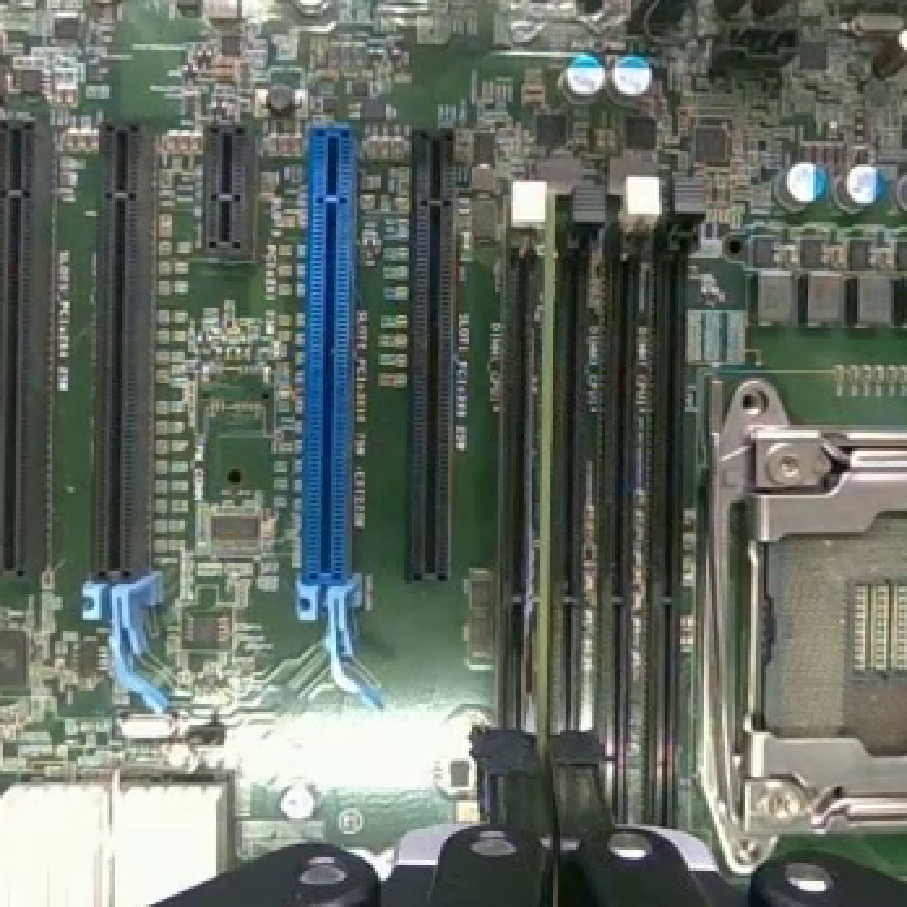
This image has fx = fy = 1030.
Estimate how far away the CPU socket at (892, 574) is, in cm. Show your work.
True size: about 8.3 cm
Opposite edges: (892, 431), (892, 830)
Size in the image = 830 - 431 = 399 px
Distance from the camera = focal length * true size / size in the image = 1030 * 8.3 / 399 = 21.4 cm
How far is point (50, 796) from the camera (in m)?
0.203
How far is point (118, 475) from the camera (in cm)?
20.5
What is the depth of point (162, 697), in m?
0.195
